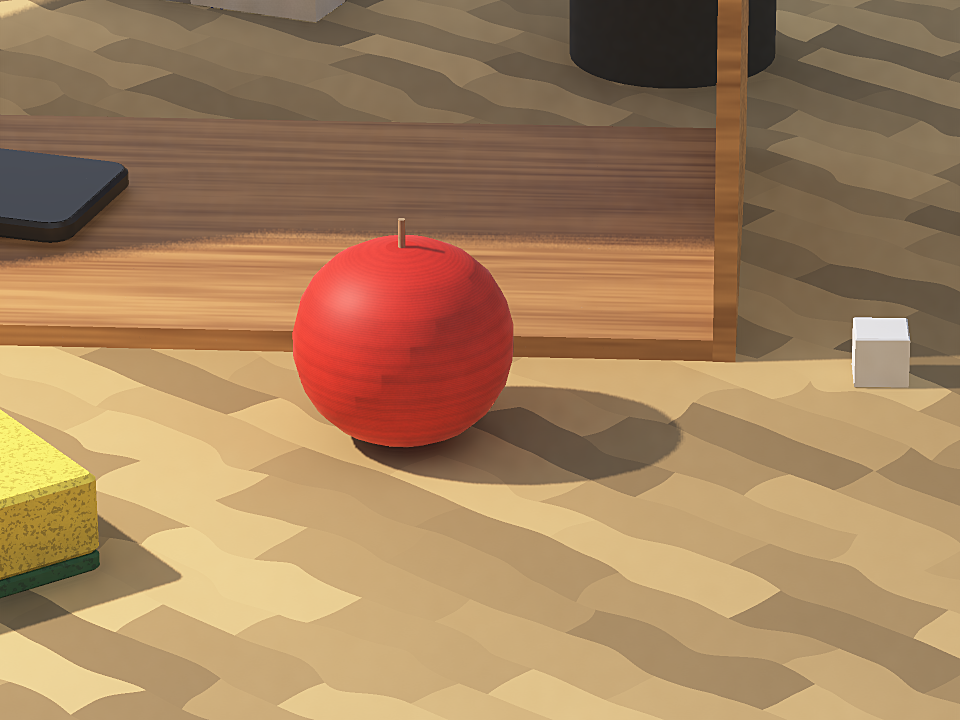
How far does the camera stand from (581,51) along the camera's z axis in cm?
184.9

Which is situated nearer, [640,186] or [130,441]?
[130,441]

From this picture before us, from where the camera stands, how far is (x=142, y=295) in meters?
1.613

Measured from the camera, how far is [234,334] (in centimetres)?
158.4

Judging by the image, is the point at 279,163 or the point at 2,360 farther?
the point at 279,163

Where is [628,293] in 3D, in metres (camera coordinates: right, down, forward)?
(0.055, -0.024, 1.611)

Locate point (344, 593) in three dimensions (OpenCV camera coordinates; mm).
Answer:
(-44, 75, 1410)

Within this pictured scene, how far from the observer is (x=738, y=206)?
1558 mm

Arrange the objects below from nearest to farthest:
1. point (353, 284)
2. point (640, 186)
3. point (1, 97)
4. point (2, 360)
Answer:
point (353, 284), point (2, 360), point (640, 186), point (1, 97)

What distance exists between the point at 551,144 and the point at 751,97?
112 mm

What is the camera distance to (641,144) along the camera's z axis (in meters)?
1.749

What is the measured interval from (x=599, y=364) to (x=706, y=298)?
0.057 meters

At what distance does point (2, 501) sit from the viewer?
1.397 metres

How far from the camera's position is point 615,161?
5.682 ft

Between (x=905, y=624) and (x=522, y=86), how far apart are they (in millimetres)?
502

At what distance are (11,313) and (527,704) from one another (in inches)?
13.40

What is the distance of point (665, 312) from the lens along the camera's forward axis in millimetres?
1595

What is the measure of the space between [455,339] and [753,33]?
0.404m

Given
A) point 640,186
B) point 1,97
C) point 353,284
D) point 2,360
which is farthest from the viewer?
point 1,97

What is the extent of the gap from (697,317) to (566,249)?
0.080 metres

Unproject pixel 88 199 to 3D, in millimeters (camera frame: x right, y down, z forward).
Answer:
(-150, -62, 1678)

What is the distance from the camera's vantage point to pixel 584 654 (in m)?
1.371

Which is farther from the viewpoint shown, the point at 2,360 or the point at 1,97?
the point at 1,97
